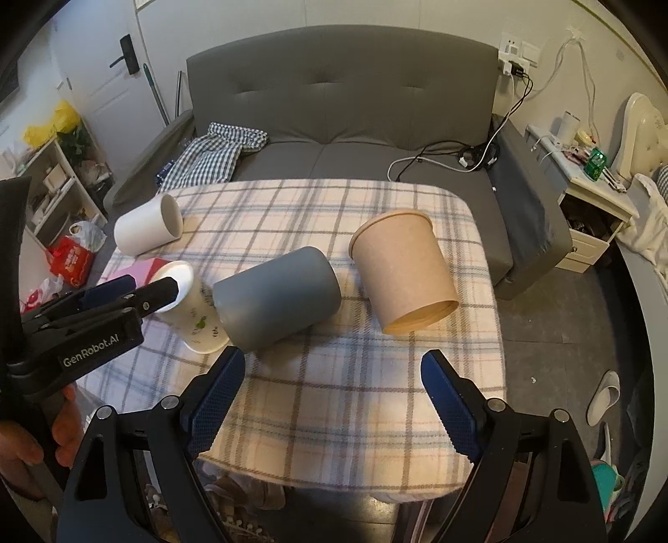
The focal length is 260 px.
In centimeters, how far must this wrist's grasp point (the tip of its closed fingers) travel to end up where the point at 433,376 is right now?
5.2

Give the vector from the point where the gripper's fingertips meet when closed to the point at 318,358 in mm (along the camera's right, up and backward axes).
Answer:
(-16, -36, -106)

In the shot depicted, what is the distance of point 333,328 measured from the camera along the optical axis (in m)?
0.251

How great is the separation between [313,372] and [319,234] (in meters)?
0.170

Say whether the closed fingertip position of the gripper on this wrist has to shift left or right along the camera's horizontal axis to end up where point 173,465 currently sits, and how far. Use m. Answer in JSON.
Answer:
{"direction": "left", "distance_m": 0.043}

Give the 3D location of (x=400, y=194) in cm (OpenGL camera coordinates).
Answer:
(9.7, 12.6, -35.5)

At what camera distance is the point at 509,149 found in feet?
1.860

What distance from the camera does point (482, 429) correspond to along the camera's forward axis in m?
0.060

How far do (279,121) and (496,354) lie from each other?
0.954 meters

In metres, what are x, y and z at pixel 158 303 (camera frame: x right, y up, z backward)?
(-0.117, -0.015, -0.142)

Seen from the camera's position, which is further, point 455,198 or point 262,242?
point 455,198

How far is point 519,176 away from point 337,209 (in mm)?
566

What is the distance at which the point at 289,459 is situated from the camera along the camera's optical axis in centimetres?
18.3

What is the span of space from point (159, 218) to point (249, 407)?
266 mm

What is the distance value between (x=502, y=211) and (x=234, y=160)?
852 millimetres

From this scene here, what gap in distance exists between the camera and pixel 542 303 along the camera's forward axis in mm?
762

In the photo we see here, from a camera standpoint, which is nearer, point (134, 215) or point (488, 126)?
point (134, 215)

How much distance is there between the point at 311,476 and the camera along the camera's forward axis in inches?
6.83

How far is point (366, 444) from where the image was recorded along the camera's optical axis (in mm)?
188

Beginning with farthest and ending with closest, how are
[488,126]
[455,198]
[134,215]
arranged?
[488,126]
[455,198]
[134,215]

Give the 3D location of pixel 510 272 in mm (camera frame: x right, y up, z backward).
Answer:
(457, 22, -557)

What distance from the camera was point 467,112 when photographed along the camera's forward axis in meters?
0.635

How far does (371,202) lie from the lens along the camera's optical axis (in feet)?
1.143

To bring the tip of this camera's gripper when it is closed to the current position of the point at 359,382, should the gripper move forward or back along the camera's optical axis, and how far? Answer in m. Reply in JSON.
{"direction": "forward", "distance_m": 0.091}

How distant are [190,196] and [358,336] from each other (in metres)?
0.375

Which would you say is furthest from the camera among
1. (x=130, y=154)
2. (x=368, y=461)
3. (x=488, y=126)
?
(x=130, y=154)
